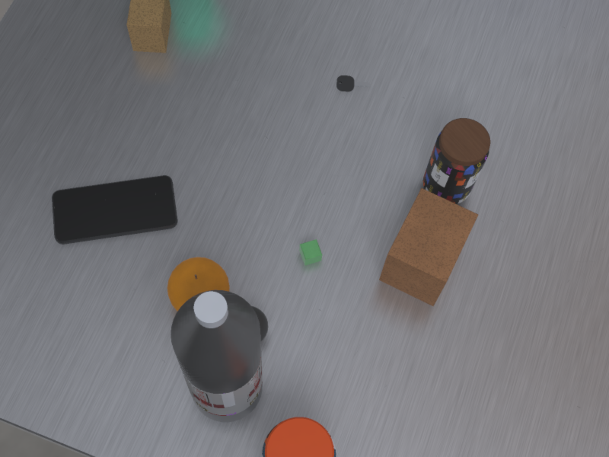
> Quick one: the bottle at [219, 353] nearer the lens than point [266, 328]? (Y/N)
Y
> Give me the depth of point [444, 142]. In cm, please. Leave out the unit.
106.5
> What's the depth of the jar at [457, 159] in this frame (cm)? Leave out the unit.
105.8
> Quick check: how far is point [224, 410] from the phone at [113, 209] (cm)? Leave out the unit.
32.6
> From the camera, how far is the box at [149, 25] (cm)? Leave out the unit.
119.6
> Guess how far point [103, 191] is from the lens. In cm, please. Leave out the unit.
115.4
